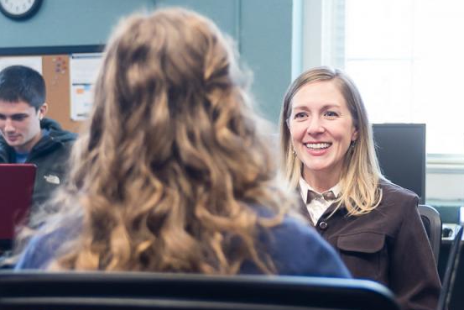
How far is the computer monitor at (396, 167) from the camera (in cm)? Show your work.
Edges: (420, 123), (420, 203)
Actual size ≈ 29.8 cm
Apparent size = 203 - 123 = 80 px
Focal length ≈ 950 px
Distance from the camera = focal length × actual size / apparent size = 950 × 29.8 / 80 = 353.9 cm
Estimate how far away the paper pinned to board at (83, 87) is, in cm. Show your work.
Edges: (85, 52), (85, 120)
Actual size ≈ 29.7 cm
Apparent size = 120 - 52 = 68 px
Distance from the camera = focal length × actual size / apparent size = 950 × 29.7 / 68 = 414.9 cm
